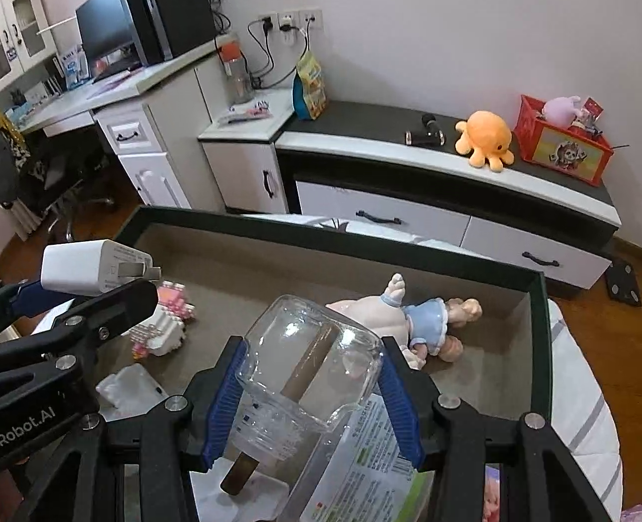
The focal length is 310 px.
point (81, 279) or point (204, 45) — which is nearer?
point (81, 279)

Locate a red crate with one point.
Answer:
(562, 148)

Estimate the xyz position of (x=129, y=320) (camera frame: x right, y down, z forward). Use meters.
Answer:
(-0.079, 0.024, 0.108)

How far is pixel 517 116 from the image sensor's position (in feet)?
2.851

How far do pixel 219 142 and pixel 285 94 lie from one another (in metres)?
0.334

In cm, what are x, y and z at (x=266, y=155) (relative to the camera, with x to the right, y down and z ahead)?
(-17.6, -34.3, 95.1)

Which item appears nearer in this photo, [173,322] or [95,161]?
[173,322]

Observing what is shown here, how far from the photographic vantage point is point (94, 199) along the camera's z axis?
4.694ft

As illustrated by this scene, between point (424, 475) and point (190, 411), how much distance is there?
0.105 meters

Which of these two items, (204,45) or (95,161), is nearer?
(204,45)

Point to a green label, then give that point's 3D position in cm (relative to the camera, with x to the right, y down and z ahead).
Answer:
(360,480), at (1.8, 9.5, 10.9)

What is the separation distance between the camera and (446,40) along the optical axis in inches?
30.22

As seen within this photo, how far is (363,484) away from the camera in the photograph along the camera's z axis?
0.108 meters

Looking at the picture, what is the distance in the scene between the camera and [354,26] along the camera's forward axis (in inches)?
32.98

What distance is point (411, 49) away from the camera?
84.3cm

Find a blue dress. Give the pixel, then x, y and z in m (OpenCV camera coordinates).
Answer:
(429,322), at (0.059, 0.033, 0.157)

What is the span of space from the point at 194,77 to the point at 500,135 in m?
0.992

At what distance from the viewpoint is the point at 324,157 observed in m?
0.908

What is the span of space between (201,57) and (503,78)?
1067 mm

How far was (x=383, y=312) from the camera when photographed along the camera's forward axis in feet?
0.500
